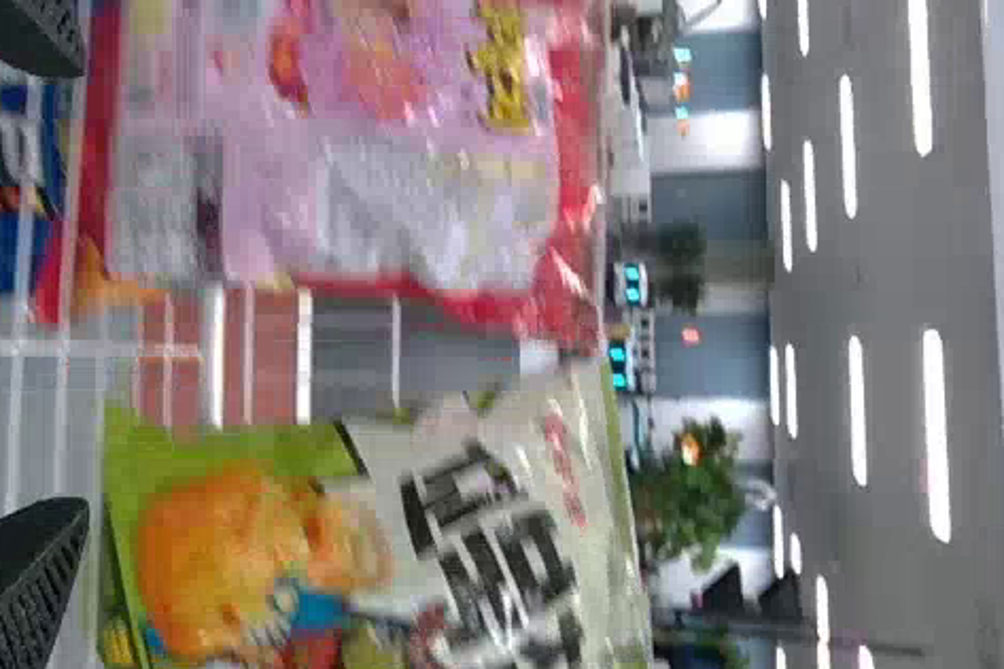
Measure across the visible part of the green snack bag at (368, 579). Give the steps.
Physical span ≈ 20.8 cm
Edge pixels: (99, 581), (636, 578)
Span in pixels = √((636 - 99)² + (581 - 578)²) = 537 px
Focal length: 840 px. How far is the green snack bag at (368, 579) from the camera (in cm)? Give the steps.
Depth = focal length × physical span / span in pixels = 840 × 20.8 / 537 = 32.5 cm
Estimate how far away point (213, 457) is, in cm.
34.4
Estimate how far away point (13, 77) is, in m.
0.359
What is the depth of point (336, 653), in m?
0.307
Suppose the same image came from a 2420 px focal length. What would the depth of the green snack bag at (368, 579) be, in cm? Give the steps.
Depth = focal length × physical span / span in pixels = 2420 × 20.8 / 537 = 93.7 cm
